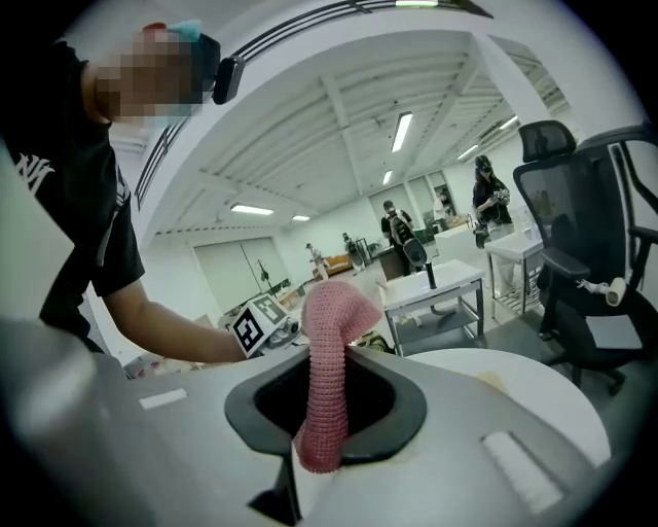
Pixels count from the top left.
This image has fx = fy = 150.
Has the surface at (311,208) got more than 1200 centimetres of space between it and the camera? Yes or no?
no
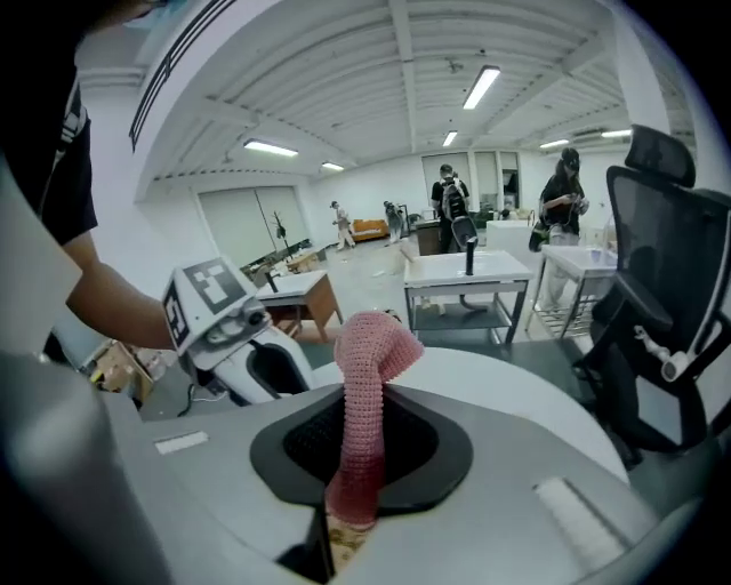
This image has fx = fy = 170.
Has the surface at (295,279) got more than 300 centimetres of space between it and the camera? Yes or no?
no
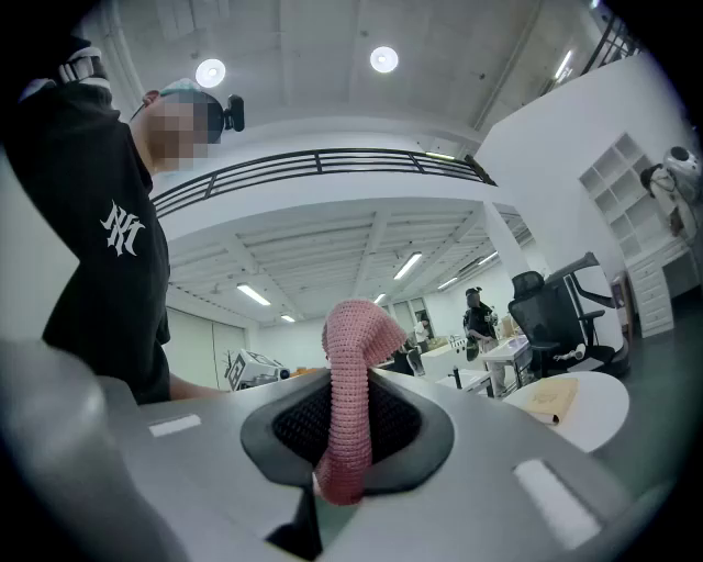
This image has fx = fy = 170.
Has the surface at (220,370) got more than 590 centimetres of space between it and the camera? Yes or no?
no
